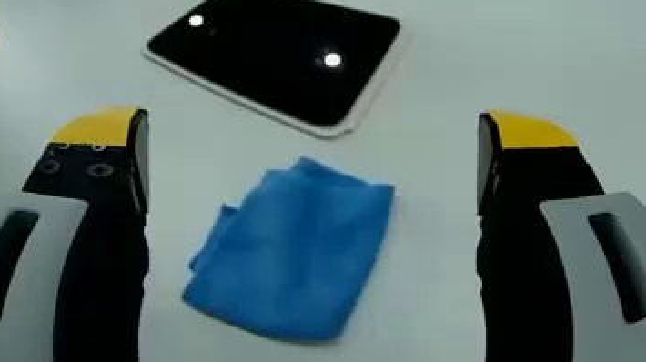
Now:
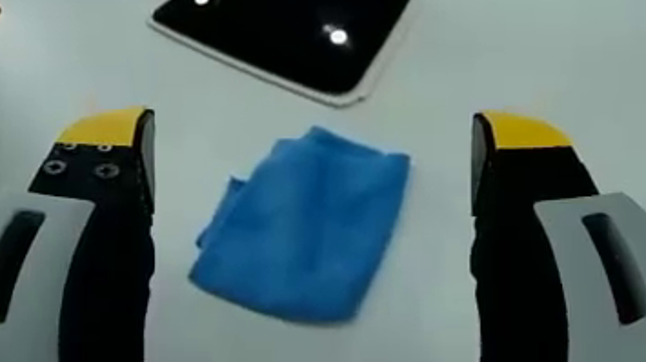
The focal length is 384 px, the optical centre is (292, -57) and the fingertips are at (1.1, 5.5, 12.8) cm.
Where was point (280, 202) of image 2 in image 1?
[270, 229]
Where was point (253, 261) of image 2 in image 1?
[244, 284]
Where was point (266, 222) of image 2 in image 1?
[256, 248]
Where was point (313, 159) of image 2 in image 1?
[301, 189]
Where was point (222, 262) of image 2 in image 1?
[214, 286]
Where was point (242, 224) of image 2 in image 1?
[234, 249]
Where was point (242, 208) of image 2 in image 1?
[234, 234]
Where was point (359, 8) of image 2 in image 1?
[348, 40]
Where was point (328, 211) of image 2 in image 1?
[316, 239]
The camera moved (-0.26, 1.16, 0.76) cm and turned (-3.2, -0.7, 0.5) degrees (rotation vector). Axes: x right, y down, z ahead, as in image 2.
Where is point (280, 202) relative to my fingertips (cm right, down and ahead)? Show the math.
Match in image 1: (270, 229)
Lens distortion: too large to triangulate
Depth by eye ≈ 17.6 cm
Right of the camera ≈ -0.7 cm
Down from the camera ≈ 14.2 cm
From the fingertips = (right, down, depth) - fingertips = (-0.7, 14.2, 17.6) - (1.1, 5.5, 12.8) = (-1.8, 8.7, 4.8) cm
Is that point where the fingertips would close? no
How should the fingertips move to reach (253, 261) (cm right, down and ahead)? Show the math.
Match in image 1: (244, 284)
Lens distortion: too large to triangulate
Depth by eye ≈ 14.4 cm
Right of the camera ≈ -2.0 cm
Down from the camera ≈ 16.0 cm
From the fingertips = (right, down, depth) - fingertips = (-2.0, 16.0, 14.4) - (1.1, 5.5, 12.8) = (-3.1, 10.5, 1.6) cm
Is that point where the fingertips would close? no
